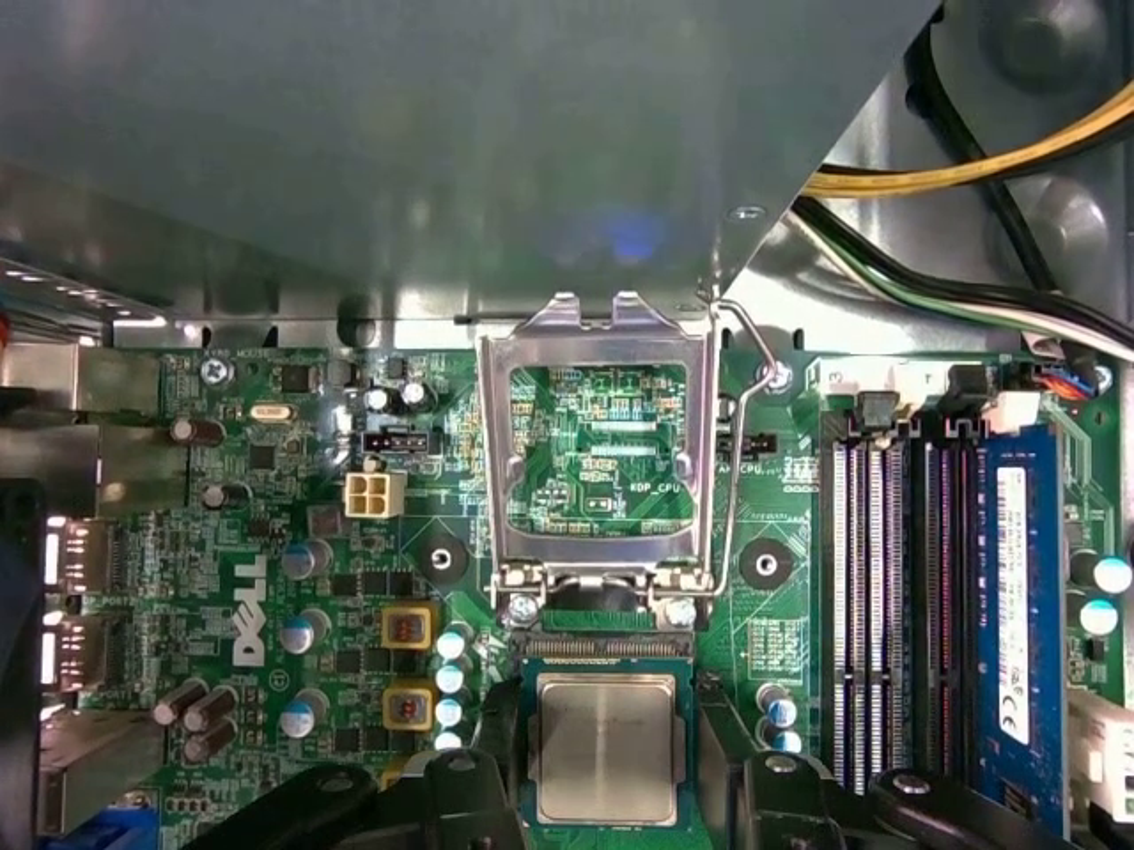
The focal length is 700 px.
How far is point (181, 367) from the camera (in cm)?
17.0
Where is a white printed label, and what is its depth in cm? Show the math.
Pixel: (1010, 479)
Endpoints: (1011, 468), (1014, 737)
Size in the image = √((1014 - 1011)² + (737 - 468)²) = 269 px
Physical size ≈ 5.3 cm
Depth = focal length · physical size / size in the image = 700 · 5.3 / 269 = 13.8 cm
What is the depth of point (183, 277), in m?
0.14
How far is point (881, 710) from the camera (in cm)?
15.6
